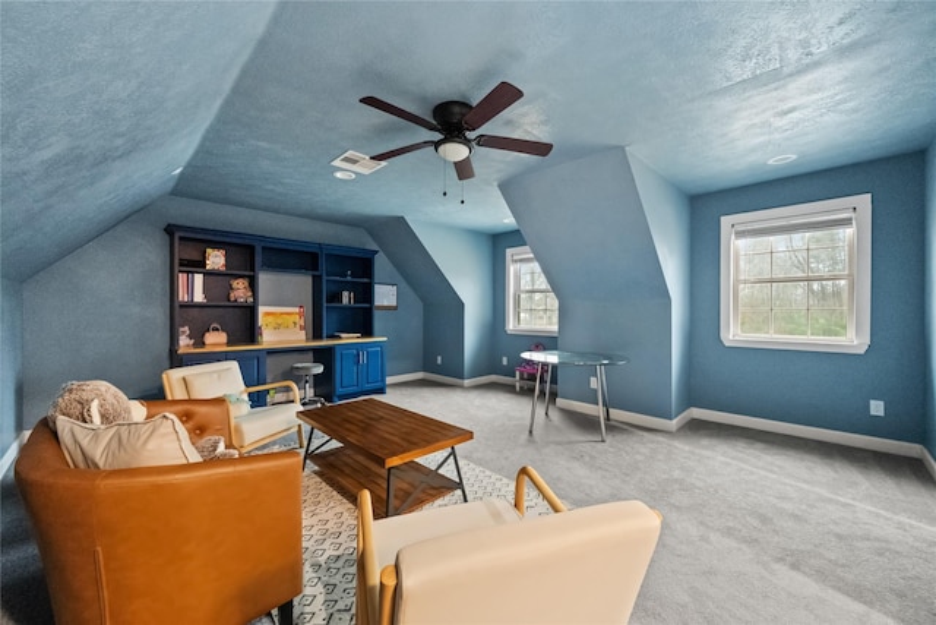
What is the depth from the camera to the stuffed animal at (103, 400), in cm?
152.4
